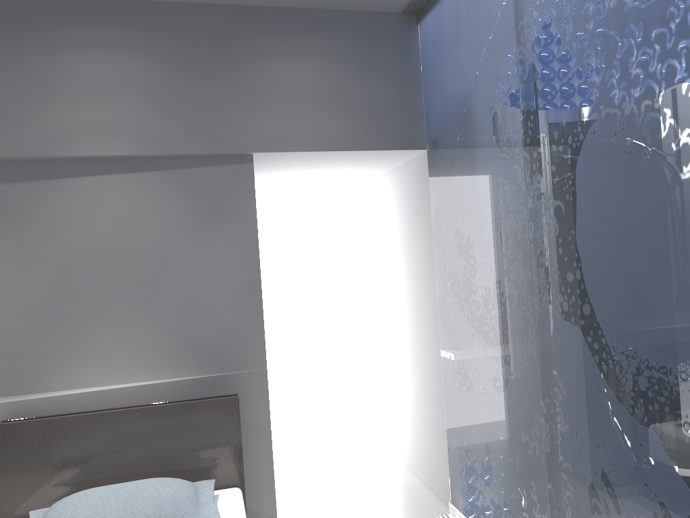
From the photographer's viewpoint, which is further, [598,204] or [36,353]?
[36,353]

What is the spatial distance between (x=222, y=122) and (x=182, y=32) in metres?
0.47

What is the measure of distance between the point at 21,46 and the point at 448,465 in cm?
298

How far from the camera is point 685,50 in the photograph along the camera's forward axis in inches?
58.4

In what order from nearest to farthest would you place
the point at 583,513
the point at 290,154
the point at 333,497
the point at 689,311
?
1. the point at 689,311
2. the point at 583,513
3. the point at 290,154
4. the point at 333,497

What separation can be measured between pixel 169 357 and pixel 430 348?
1.45 metres

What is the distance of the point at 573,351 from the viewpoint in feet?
6.63

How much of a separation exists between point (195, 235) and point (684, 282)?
218cm

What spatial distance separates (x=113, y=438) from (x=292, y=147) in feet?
5.33

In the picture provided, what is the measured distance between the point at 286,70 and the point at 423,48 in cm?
75

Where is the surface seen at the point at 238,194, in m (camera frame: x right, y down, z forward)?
(-0.54, -0.33, 3.04)

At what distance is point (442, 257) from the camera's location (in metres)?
3.14

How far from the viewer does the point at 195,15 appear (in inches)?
117

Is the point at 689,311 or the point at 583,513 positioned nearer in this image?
the point at 689,311

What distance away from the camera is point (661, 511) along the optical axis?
5.48 ft

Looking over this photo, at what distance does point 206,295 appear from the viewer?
299cm

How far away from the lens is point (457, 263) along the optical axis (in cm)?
296

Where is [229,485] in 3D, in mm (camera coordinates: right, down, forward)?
(-535, 1049, 2766)

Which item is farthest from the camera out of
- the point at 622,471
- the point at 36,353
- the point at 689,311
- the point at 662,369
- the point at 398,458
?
the point at 398,458

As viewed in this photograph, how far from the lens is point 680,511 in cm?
160

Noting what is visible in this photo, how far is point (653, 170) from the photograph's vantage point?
1615 millimetres

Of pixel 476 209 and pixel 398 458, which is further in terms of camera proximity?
pixel 398 458

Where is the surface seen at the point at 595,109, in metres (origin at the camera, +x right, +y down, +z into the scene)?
(0.77, -0.46, 1.83)
